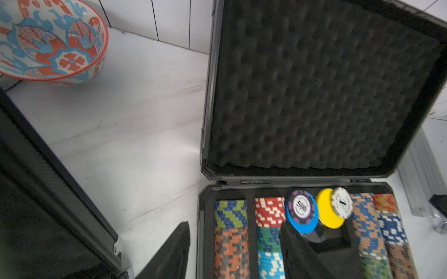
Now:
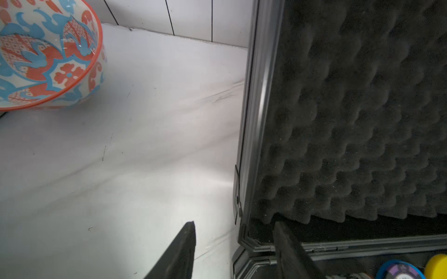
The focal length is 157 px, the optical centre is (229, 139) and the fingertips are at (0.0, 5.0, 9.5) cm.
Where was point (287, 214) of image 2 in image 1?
[235, 162]
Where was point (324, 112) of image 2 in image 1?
[252, 95]
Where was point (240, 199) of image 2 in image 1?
[203, 147]
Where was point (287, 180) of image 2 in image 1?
[233, 137]
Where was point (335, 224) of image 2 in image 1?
[265, 169]
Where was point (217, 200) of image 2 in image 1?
[189, 162]
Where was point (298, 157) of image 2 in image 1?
[239, 123]
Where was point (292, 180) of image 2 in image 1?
[236, 137]
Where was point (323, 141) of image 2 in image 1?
[253, 113]
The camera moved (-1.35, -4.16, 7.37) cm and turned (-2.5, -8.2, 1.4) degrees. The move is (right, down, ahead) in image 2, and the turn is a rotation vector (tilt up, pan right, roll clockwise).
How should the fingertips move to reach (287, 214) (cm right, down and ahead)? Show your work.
Same point in image 1: (235, 162)
Lens distortion: small
With the camera's turn undone = (235, 162) rotated by (2.5, 8.2, -1.4) degrees = (258, 155)
Parallax in y = 155 - 214 = -59 px
Pixels from centre = 155 - 139 = 16 px
Depth = (focal length · move down - pixels from centre · move ahead) / parallax = (157 · (-4.16) - 16 · 7.37) / (-59) = (-653.12 - 117.92) / (-59) = -771.04 / (-59) = 13.1 cm
Right of the camera ≈ 4.9 cm
Down from the camera ≈ 5.9 cm
From the fingertips = (right, down, depth) - fingertips = (4.9, 5.9, 13.1) - (0.0, 5.0, 9.5) = (4.9, 0.9, 3.6) cm
Between the fingers? no
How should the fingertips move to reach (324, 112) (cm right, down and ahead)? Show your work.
Same point in image 1: (252, 95)
Lens distortion: small
With the camera's turn undone = (252, 95) rotated by (2.5, 8.2, -1.4) degrees = (275, 85)
Parallax in x = 275 - 324 = -49 px
Pixels from centre = 275 - 229 = 46 px
Depth = (focal length · move right - pixels from centre · move ahead) / parallax = (157 · (-1.35) - 46 · 7.37) / (-49) = (-211.95 - 339.02) / (-49) = -550.97 / (-49) = 11.2 cm
Right of the camera = (x - centre x) · depth / focal length = (324 - 229) · 11.2 / 157 = 6.8 cm
Down from the camera = (y - centre y) · depth / focal length = (112 - 139) · 11.2 / 157 = -1.9 cm
From the fingertips = (right, down, depth) - fingertips = (6.8, -1.9, 11.2) - (0.0, 5.0, 9.5) = (6.8, -6.9, 1.7) cm
Between the fingers? no
